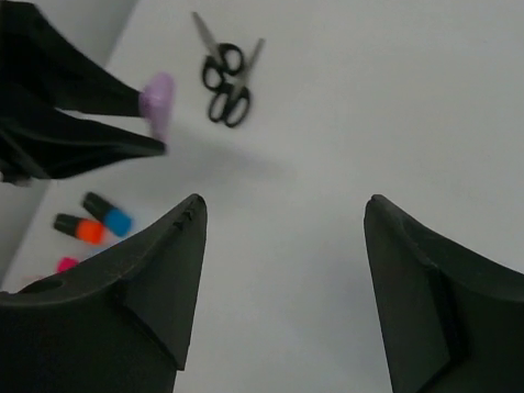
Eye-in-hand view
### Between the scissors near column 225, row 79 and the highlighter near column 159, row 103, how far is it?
28.5 centimetres

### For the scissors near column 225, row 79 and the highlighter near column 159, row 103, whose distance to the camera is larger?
the scissors

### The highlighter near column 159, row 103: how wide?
1.9 centimetres

